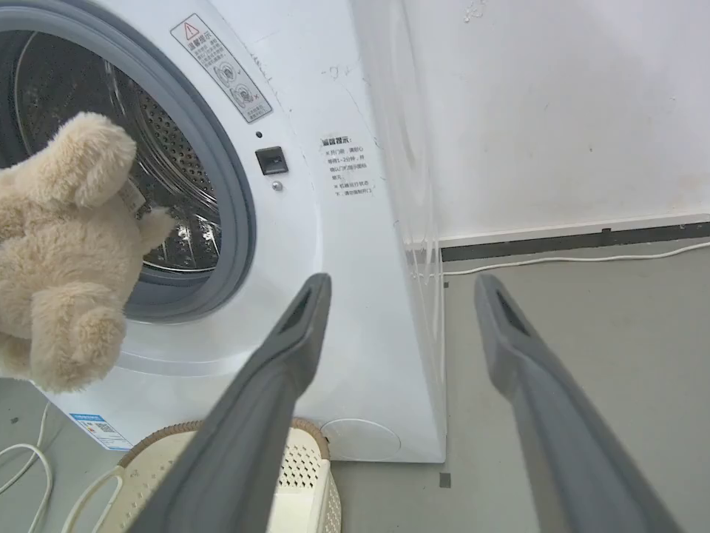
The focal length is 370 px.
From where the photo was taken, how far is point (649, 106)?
638 millimetres

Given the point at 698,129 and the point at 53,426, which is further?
the point at 53,426

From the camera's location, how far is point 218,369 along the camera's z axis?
0.474 m

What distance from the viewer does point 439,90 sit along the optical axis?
27.98 inches

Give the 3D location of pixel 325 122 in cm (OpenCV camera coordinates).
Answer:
(-2.1, -10.3, 26.0)

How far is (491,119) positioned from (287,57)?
60.3 cm

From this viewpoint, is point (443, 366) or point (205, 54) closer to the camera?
point (205, 54)

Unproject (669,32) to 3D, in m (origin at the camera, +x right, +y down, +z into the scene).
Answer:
(0.562, -0.422, 0.567)

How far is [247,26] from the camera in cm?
23.6

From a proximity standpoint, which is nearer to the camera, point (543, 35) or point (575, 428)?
point (575, 428)

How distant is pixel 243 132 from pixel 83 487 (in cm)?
73.9

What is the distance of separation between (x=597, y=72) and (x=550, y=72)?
0.087 m

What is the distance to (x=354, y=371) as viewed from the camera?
1.362 ft

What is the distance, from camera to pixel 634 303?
2.184 ft

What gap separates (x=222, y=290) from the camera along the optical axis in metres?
0.408

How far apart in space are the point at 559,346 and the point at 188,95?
26.77 inches

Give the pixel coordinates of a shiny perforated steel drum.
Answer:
[172, 140]

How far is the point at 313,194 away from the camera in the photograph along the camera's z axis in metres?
0.299
